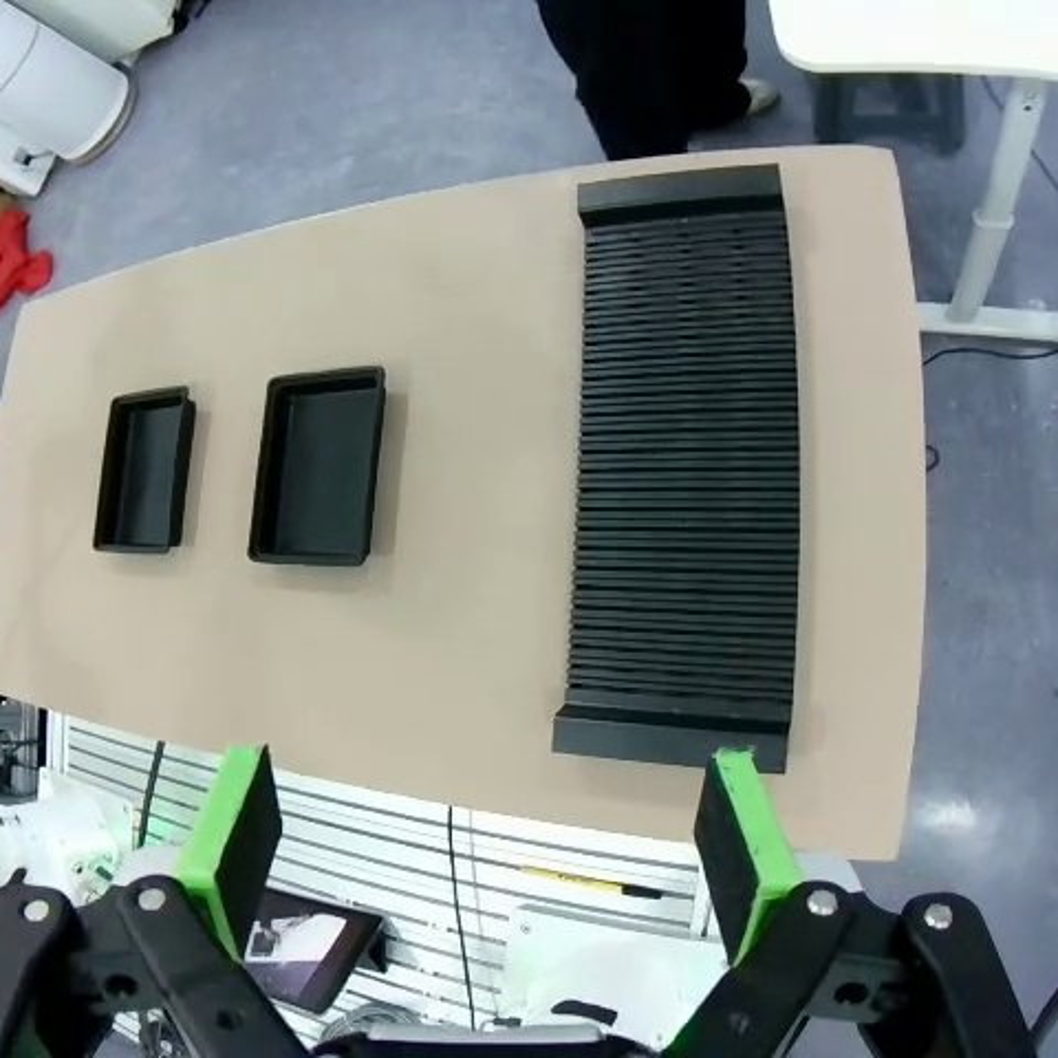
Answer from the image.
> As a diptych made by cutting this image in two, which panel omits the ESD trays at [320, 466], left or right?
right
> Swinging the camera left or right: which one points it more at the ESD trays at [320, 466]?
left
